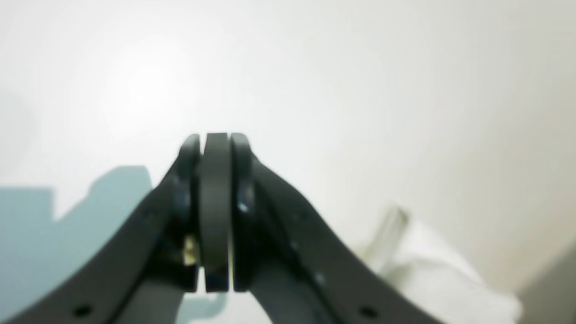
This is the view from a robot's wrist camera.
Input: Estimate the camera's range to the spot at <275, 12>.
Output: 227 mm
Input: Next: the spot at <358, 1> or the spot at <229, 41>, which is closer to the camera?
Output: the spot at <229, 41>
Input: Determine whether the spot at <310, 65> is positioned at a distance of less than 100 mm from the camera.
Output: no
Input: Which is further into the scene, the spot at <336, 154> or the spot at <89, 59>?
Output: the spot at <336, 154>
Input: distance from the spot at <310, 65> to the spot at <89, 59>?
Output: 129 mm
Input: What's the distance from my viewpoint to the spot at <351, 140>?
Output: 259 mm
